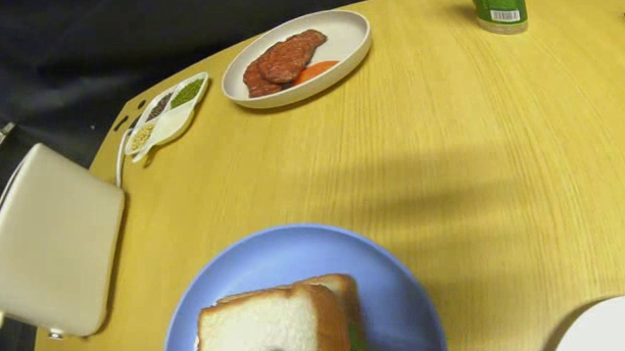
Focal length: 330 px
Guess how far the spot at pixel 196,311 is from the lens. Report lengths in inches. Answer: 9.0in.
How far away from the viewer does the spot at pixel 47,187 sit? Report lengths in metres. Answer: 0.301m.
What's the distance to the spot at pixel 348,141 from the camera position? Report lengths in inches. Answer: 11.6in.
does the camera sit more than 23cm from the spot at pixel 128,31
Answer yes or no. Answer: Yes.
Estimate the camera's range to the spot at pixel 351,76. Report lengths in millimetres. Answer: 351mm.
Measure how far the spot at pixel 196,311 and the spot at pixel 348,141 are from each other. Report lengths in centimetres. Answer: 20.7cm.
